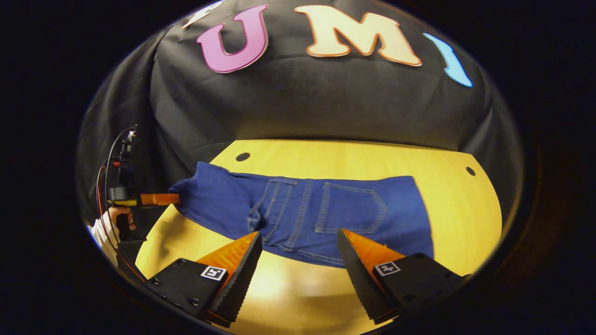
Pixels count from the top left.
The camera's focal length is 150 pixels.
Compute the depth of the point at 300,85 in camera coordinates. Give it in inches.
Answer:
About 16.0 inches from the camera.
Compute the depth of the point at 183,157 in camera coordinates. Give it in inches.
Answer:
About 30.3 inches from the camera.
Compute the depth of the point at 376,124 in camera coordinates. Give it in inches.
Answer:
About 17.3 inches from the camera.
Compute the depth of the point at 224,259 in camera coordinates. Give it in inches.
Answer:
About 3.5 inches from the camera.
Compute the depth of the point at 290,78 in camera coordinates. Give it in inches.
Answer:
About 15.4 inches from the camera.
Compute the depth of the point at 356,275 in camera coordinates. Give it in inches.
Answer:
About 3.3 inches from the camera.
